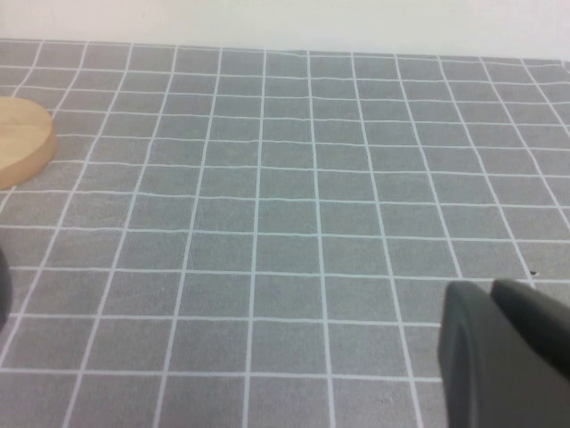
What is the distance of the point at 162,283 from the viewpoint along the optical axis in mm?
320

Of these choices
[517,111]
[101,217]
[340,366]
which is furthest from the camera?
[517,111]

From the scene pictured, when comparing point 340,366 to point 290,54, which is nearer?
point 340,366

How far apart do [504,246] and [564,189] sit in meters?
0.084

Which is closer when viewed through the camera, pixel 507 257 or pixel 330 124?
pixel 507 257

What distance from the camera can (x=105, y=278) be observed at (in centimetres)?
32.3

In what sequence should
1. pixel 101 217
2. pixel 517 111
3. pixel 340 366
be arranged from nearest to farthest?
pixel 340 366 → pixel 101 217 → pixel 517 111

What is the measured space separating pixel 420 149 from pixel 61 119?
11.40 inches

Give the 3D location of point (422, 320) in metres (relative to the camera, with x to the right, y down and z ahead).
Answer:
(0.082, 0.057, 0.305)

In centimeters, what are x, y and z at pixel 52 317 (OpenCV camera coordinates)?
(-12.5, 5.5, 30.2)

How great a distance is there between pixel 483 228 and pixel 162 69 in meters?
0.317

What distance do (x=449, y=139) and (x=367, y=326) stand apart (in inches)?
7.92

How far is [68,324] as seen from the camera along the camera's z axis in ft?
0.981

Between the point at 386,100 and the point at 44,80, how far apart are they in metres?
0.305

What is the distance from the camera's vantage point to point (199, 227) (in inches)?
14.02

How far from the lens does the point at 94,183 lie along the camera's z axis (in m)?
0.389

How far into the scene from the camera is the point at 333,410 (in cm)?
26.5

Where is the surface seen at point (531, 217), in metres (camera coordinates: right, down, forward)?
(0.173, -0.002, 0.370)

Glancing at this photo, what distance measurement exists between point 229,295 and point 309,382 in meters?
0.071

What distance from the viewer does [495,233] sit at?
1.175ft

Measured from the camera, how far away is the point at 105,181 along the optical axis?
390mm

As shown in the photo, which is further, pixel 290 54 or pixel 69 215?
pixel 290 54

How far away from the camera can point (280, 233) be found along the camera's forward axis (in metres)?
0.354
